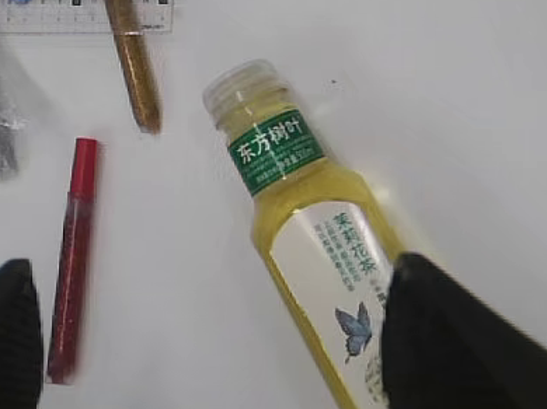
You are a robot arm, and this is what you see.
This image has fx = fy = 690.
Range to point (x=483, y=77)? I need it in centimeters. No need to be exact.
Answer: I'd say 36 centimeters.
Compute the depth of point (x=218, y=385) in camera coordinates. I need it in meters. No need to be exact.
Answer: 0.37 meters from the camera.
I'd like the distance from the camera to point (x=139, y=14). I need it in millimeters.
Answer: 368 millimeters.
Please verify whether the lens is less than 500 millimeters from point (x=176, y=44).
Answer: Yes
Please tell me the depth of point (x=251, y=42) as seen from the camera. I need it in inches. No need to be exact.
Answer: I'd say 15 inches.
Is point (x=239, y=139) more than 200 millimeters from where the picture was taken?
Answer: Yes
